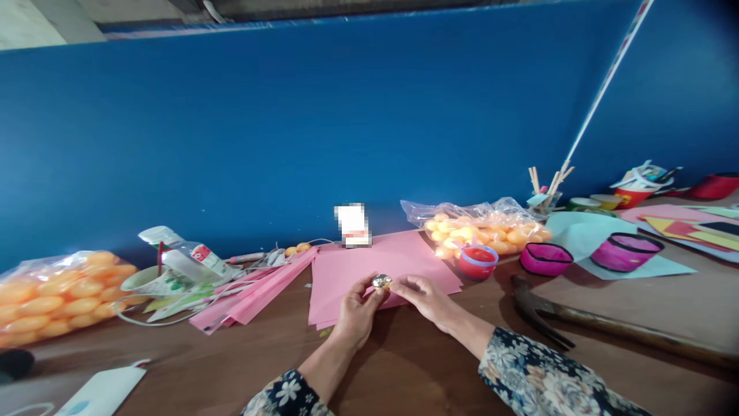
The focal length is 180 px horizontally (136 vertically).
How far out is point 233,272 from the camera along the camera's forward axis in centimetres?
46.4

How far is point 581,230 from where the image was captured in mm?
423

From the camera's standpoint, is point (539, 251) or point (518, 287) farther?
point (539, 251)

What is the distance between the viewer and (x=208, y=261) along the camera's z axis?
1.348 feet

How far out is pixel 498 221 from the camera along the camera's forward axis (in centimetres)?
43.1

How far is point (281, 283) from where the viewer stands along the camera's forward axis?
407 mm

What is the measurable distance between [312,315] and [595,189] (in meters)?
0.931

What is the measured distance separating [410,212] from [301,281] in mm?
355

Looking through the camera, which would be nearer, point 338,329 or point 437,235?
point 338,329

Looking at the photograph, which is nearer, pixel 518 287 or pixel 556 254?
pixel 518 287

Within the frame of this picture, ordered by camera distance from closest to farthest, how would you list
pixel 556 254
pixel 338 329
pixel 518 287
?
1. pixel 338 329
2. pixel 518 287
3. pixel 556 254

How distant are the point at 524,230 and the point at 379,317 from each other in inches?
16.11

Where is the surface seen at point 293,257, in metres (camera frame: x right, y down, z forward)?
(-0.205, 0.166, 0.471)

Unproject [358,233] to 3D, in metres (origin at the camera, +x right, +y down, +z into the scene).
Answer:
(-0.042, 0.092, 0.521)

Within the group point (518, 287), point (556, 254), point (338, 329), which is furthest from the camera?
point (556, 254)

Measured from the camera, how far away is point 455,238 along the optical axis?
0.435m

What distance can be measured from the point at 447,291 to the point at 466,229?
180 mm

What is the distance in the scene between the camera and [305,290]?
400mm

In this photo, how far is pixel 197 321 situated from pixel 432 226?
568 mm

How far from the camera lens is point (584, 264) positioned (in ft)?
1.270

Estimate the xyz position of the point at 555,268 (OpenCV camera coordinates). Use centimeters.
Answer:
(34.9, 15.0, 34.5)

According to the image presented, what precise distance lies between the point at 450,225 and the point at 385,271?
0.219 metres

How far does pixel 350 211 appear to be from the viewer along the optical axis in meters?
0.529
